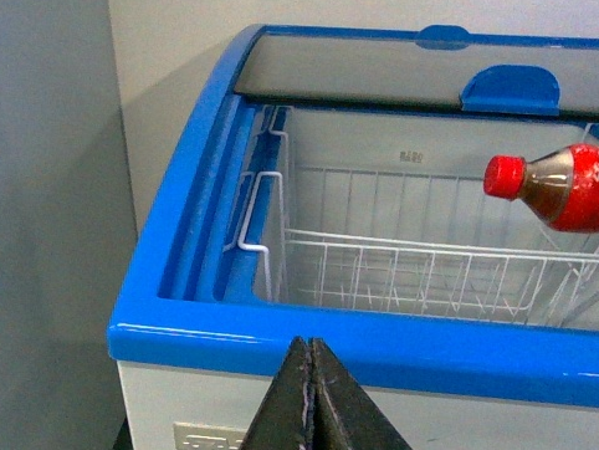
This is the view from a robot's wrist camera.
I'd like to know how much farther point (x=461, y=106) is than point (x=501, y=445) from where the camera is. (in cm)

19 cm

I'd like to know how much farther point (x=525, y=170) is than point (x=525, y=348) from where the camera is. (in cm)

12 cm

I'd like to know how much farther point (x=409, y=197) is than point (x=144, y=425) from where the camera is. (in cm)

52 cm

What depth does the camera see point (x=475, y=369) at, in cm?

23 cm

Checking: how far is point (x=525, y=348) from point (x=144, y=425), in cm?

20 cm

